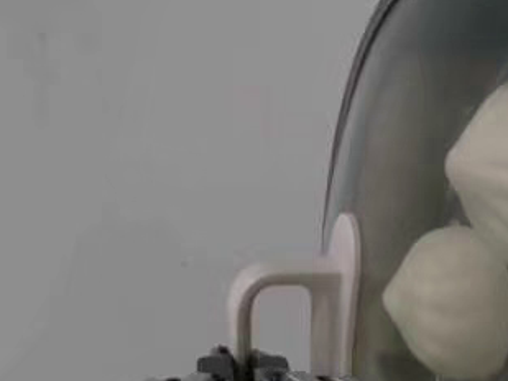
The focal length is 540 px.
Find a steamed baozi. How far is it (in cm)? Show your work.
Location: (449, 291)
Edge pixels: (408, 253), (504, 359)
Size in the image = √((504 − 408)² + (359 − 253)²) = 143 px
Actual size ≈ 6.6 cm
Depth = focal length × actual size ÷ size in the image = 540 × 6.6 ÷ 143 = 24.9 cm
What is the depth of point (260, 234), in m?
0.549
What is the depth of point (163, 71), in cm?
52.0
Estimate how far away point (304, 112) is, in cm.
52.6
